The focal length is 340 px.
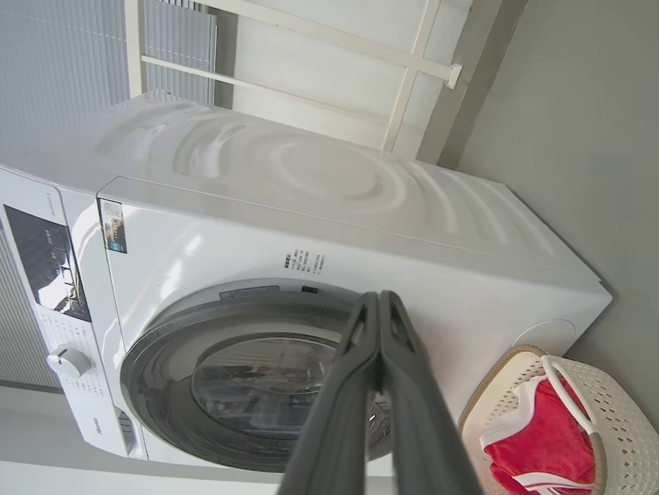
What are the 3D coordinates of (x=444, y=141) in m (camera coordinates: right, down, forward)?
(0.369, -0.341, 1.056)

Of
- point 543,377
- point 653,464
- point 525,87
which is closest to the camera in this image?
point 653,464

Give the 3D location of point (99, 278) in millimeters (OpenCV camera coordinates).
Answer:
(-282, 38, 439)

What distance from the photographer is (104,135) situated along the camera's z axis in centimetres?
48.8

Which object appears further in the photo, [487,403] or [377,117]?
[377,117]

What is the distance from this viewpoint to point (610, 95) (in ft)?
1.693

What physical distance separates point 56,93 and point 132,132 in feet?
3.057

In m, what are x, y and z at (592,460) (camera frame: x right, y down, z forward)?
(0.295, 0.241, 0.341)

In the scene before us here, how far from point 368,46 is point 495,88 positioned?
39.9 cm

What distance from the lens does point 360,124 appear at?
1202 millimetres

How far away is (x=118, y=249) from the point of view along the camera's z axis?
1.359ft

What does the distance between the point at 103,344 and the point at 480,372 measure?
570 mm

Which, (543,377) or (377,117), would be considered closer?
(543,377)

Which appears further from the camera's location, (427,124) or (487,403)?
(427,124)

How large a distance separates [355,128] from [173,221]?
3.111ft

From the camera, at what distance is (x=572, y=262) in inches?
19.01

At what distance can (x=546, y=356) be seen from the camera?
1.334 ft

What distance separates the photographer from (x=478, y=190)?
2.172 ft

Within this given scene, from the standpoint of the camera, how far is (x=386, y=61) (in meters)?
1.049

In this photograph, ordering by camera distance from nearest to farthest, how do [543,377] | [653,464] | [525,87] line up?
1. [653,464]
2. [543,377]
3. [525,87]

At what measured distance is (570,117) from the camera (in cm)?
60.6

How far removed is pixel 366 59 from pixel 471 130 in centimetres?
41.3

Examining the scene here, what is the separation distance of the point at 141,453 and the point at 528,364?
68.7 centimetres
